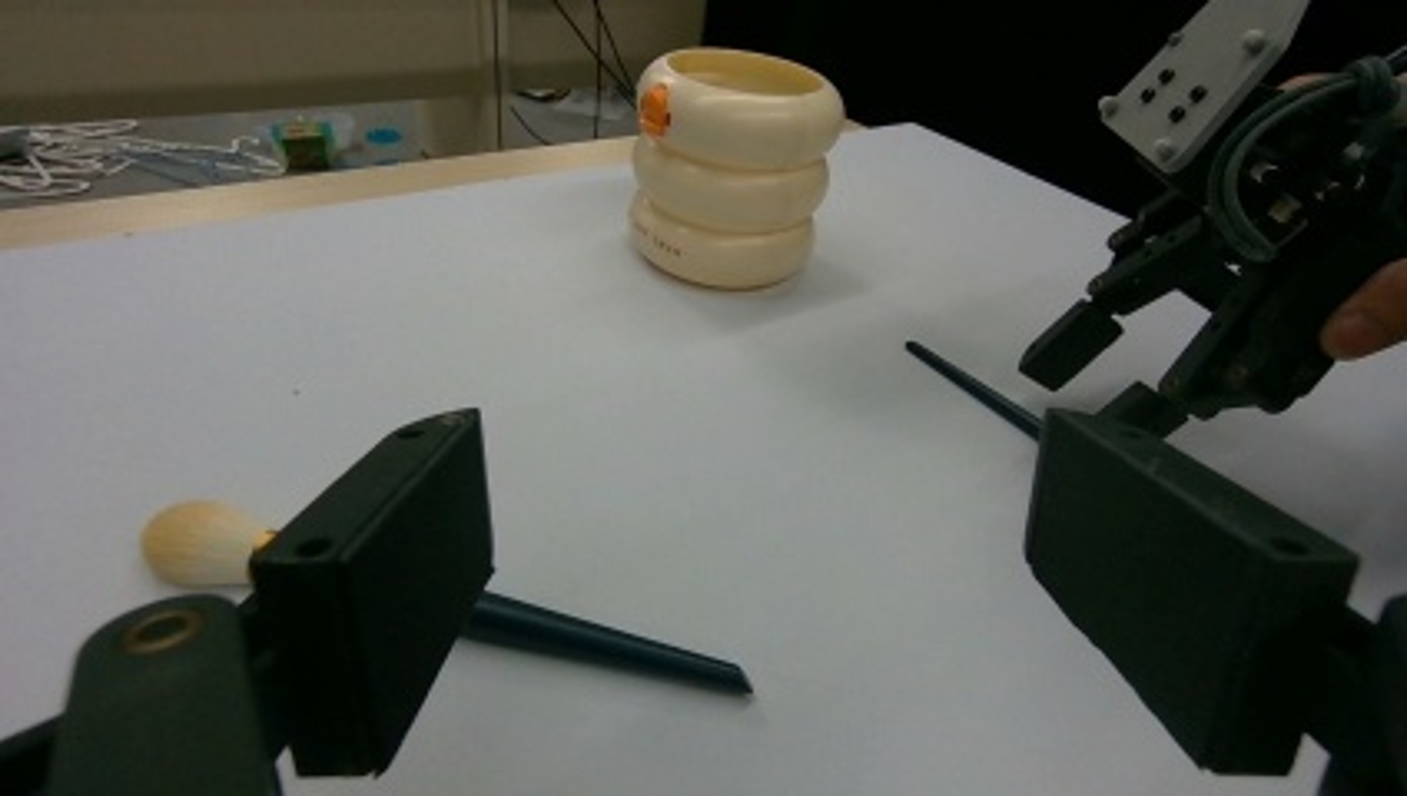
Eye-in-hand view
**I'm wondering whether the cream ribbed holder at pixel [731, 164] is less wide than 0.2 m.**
Yes

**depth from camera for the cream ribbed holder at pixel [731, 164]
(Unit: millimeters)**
330 mm

